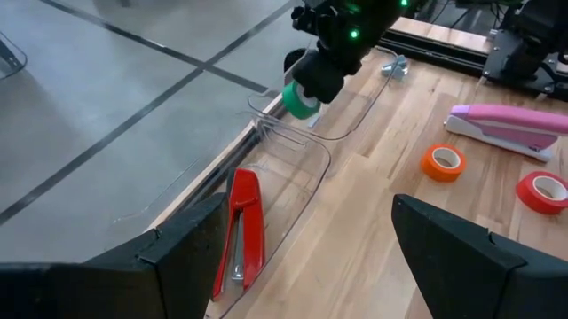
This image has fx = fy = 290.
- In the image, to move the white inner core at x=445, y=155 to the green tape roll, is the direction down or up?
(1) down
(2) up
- 2
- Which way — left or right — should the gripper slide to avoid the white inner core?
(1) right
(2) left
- 2
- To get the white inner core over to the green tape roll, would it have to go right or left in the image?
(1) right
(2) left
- 2
